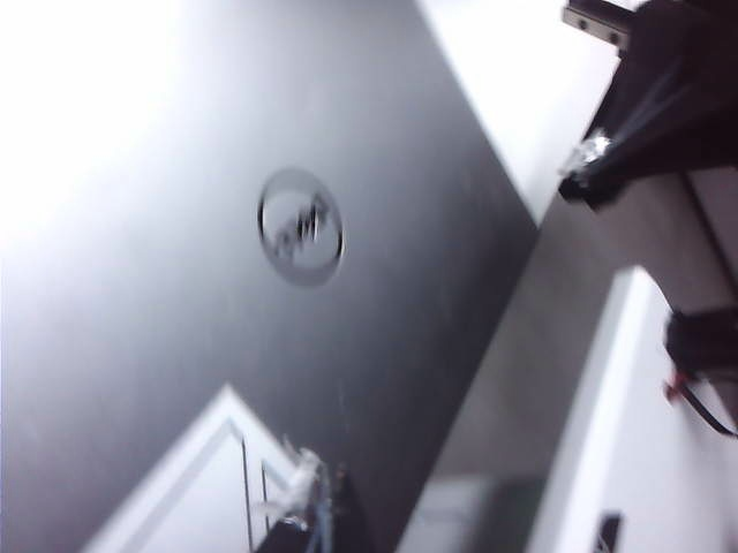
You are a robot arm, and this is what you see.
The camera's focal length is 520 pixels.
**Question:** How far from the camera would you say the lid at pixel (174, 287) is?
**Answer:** 15.5 centimetres

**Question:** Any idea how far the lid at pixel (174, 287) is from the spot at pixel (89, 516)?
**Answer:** 6.2 centimetres

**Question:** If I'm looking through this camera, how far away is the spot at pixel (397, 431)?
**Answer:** 21.1 centimetres

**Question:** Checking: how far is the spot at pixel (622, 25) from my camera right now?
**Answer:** 26.4 centimetres

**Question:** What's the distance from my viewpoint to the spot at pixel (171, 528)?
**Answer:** 13.9 centimetres

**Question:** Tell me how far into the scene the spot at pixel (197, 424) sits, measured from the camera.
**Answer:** 15.1 centimetres

